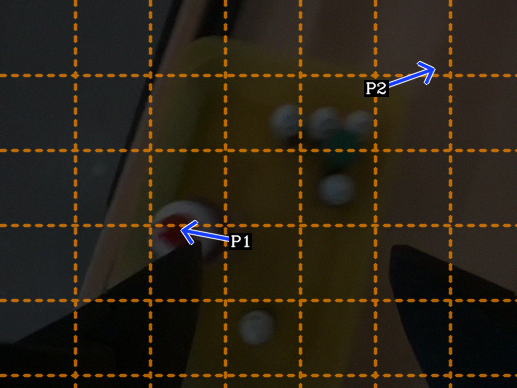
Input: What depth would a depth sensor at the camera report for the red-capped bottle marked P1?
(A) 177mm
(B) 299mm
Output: A
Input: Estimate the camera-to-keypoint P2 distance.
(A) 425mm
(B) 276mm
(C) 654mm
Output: B
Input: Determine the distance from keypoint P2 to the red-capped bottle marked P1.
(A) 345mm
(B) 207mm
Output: B
